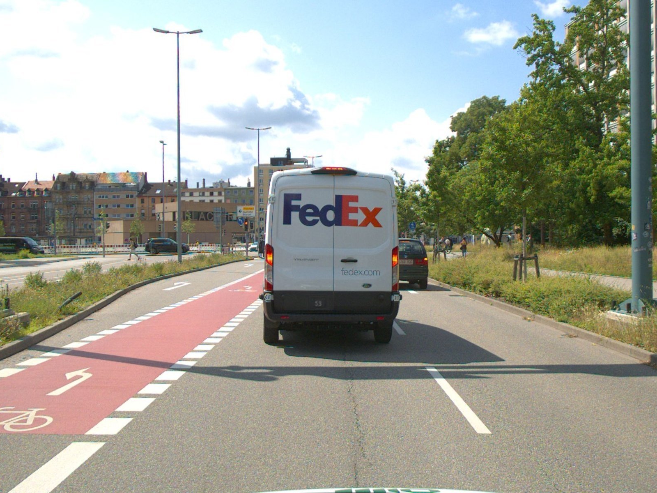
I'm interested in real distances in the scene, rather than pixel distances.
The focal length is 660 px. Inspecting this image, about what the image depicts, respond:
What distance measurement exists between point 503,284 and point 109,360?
1270 centimetres

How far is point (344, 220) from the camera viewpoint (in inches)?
364

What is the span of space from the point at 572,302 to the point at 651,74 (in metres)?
4.28

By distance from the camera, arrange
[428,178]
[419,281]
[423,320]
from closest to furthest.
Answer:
[423,320] < [419,281] < [428,178]

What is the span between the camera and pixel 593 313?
11.6m

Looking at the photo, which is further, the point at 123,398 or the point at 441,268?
the point at 441,268

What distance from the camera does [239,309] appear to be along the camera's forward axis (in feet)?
49.9

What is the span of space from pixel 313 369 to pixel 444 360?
180 centimetres

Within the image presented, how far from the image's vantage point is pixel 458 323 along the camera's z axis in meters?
13.0

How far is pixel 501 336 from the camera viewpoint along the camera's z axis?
36.3 ft

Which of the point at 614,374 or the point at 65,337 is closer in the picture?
the point at 614,374

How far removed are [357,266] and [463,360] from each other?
1.89 meters

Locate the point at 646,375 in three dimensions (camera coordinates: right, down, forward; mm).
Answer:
(3763, 1461, 7737)

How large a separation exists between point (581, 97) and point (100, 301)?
34635 millimetres

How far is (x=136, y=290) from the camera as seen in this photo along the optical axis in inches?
826

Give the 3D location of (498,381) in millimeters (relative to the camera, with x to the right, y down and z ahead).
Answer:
(1933, 1461, 7484)

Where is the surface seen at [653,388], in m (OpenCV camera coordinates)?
(3.55, 1.47, 7.11)

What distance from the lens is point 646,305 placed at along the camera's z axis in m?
9.40

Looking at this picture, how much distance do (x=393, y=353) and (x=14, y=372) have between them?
188 inches

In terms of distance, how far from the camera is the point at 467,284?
72.3 ft

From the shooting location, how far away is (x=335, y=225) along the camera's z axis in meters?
9.23

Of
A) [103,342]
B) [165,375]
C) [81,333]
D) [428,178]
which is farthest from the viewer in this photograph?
[428,178]

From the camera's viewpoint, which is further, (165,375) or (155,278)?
(155,278)
